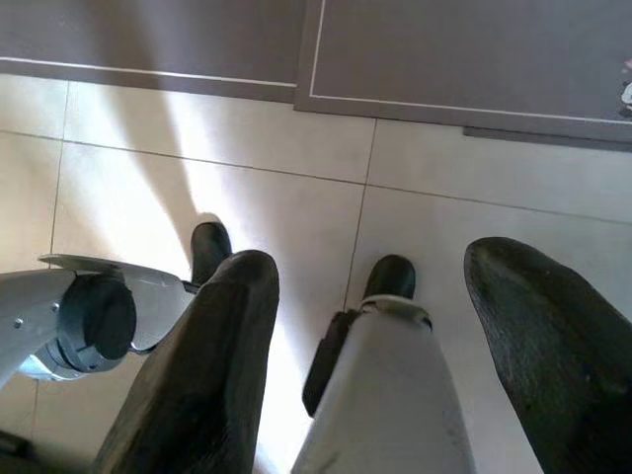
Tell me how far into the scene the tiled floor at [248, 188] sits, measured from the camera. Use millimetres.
643 mm
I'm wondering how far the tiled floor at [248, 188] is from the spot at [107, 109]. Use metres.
0.298 m
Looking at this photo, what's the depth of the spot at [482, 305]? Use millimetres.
96 mm
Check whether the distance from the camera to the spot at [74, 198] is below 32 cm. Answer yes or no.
No
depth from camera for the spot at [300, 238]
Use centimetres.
63.4 cm
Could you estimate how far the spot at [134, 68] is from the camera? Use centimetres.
67.7 cm
